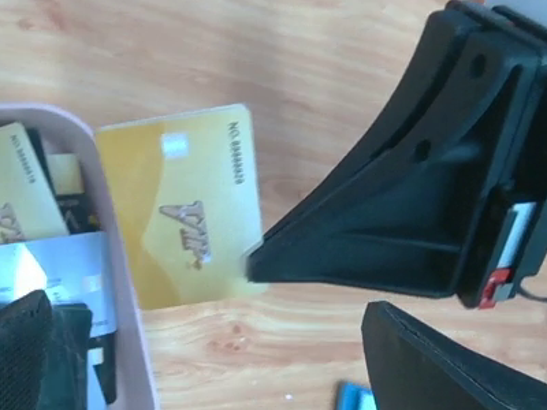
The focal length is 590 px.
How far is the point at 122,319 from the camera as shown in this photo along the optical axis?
0.298 metres

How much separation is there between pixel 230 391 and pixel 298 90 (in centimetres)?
22.1

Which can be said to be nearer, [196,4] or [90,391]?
[90,391]

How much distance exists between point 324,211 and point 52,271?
0.143 m

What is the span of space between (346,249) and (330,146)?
224mm

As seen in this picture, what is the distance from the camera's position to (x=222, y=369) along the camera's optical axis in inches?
14.11

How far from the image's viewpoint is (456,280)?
9.35 inches

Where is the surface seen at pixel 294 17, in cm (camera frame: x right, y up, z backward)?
(1.5, 14.2, -45.7)

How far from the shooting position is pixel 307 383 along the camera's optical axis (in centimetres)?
39.5

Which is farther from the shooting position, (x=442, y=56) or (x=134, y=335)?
(x=134, y=335)

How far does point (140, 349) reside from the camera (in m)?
0.287

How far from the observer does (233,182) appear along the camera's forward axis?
8.50 inches

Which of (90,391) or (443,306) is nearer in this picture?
(90,391)

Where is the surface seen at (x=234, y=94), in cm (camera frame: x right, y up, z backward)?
(-2.8, 7.5, -40.7)

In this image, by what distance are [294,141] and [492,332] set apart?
0.250m

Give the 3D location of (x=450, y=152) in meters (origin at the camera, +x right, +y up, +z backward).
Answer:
(0.060, 0.018, -0.210)

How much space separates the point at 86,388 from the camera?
292 millimetres

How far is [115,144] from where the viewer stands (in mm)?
200

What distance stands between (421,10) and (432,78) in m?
0.369

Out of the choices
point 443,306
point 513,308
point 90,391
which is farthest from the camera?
point 513,308

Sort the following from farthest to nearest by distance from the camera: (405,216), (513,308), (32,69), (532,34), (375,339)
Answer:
(513,308) → (32,69) → (405,216) → (532,34) → (375,339)

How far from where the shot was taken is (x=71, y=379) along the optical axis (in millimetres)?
283

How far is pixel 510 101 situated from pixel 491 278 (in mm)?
67
